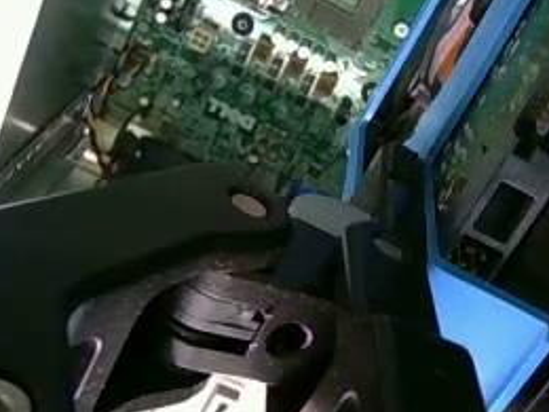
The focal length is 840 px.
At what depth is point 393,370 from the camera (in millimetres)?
89

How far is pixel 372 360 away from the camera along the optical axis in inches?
3.60

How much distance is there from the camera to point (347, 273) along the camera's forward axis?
0.11 m

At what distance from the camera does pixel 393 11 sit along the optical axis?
43.4cm

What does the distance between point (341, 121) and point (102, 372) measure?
1.213ft

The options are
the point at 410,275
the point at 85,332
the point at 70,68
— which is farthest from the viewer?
the point at 70,68

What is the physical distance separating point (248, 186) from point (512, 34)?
0.06m

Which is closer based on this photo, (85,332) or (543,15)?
(85,332)

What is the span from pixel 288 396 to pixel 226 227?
24 mm

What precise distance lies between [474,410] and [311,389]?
2.9 centimetres

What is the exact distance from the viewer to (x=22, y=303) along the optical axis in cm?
8.3

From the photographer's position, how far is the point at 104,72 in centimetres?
46.2

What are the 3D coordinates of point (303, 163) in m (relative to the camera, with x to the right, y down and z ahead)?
(0.017, -0.023, 0.473)

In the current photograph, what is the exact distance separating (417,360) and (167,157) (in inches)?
13.23

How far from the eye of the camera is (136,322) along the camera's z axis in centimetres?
10.6

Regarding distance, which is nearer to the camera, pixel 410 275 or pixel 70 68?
pixel 410 275

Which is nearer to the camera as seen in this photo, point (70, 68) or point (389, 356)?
point (389, 356)

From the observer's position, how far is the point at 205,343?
10.8 centimetres

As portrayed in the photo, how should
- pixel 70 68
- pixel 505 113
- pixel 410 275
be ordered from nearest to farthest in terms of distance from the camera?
pixel 410 275 < pixel 505 113 < pixel 70 68

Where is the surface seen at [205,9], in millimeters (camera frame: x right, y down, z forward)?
(-33, -98, 445)

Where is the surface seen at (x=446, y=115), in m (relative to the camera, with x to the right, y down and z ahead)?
(0.033, -0.017, 0.159)

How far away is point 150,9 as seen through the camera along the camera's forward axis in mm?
449

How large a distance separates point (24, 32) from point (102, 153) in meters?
0.14
